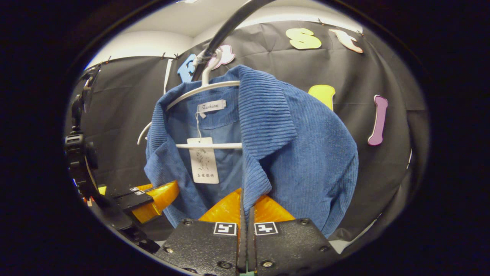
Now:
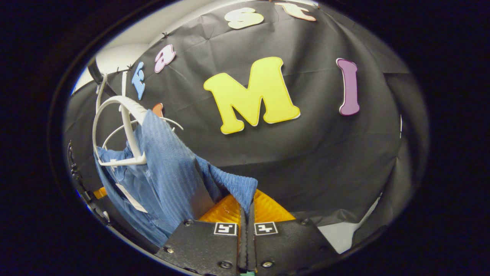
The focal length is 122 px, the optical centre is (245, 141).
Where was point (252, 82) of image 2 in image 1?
hidden
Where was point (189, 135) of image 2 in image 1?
hidden
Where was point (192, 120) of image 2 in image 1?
hidden
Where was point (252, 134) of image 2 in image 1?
hidden
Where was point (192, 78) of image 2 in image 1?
hidden
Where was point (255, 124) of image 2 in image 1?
hidden
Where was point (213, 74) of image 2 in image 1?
hidden
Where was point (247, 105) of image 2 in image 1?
hidden
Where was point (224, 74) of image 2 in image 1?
hidden
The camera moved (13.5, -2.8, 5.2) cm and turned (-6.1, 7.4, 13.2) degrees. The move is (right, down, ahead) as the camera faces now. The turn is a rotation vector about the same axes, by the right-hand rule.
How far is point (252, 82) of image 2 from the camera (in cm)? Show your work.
Match in image 1: hidden, so can't triangulate
Depth ≈ 42.3 cm
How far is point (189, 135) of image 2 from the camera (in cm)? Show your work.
Match in image 1: hidden, so can't triangulate
Depth ≈ 58.0 cm
